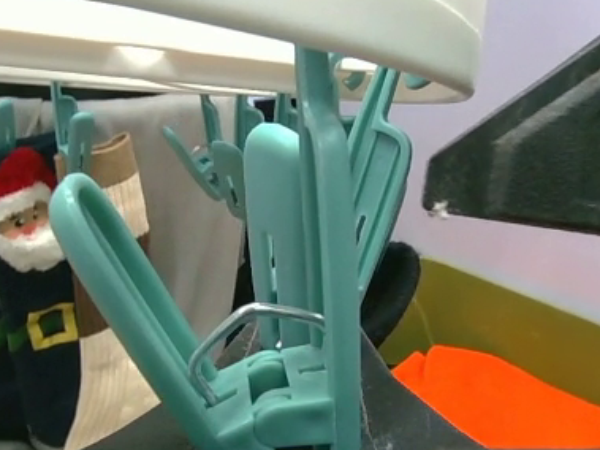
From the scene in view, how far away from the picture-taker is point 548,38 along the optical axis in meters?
0.56

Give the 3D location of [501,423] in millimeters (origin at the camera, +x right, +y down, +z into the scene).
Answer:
(185, 183, 552)

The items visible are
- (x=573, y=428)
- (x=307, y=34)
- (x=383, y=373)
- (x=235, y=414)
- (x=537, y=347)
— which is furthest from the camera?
(x=537, y=347)

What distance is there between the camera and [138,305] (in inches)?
2.86

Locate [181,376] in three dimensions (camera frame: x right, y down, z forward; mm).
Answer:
(-14, 18, 75)

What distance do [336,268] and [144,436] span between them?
3.5 centimetres

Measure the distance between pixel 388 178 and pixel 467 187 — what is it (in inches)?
0.84

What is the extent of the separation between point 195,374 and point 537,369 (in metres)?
0.63

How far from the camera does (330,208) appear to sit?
0.07m

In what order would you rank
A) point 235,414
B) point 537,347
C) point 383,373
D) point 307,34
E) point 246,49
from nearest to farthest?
point 307,34, point 235,414, point 383,373, point 246,49, point 537,347

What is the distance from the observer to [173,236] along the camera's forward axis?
50.1 centimetres

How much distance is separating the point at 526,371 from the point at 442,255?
152 millimetres

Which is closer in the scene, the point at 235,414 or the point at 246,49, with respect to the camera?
the point at 235,414

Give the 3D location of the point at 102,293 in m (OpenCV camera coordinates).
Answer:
(-0.022, 0.008, 0.070)

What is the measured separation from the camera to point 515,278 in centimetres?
63.9

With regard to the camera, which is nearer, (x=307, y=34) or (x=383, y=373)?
(x=307, y=34)

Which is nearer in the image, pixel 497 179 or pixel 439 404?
pixel 497 179

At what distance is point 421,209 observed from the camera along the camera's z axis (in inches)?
26.77

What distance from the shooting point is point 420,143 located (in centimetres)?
65.8

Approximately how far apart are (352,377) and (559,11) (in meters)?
0.57

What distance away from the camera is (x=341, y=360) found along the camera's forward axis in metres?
0.07

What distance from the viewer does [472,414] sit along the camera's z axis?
1.839 feet
